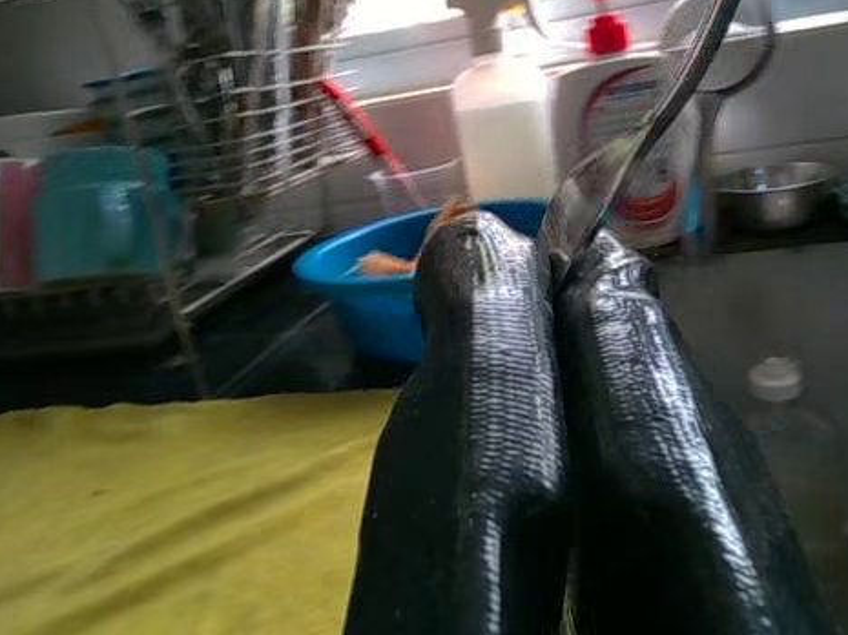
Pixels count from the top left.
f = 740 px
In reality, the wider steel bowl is 6.7 cm wide.
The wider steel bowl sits 47.6 cm from the camera.
